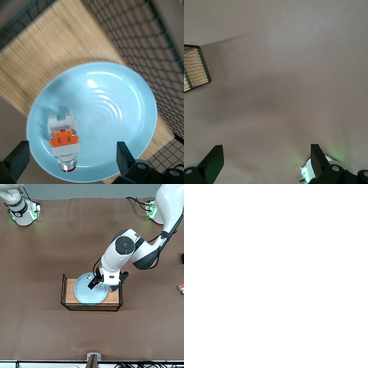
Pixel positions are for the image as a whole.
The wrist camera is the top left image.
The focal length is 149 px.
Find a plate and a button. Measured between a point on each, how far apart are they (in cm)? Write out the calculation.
Plate: pixel (112, 111), depth ≈ 21.7 cm
Button: pixel (63, 140), depth ≈ 17.4 cm
Offset in the image plane ≈ 7.1 cm
Depth offset = 21.7 - 17.4 = 4.3 cm
Total distance = √(offset in the image plane² + depth offset²) = √(7.1² + 4.3²) = 8.3 cm
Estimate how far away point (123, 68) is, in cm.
19.1
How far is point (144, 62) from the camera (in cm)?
16.9
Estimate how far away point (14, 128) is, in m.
0.361
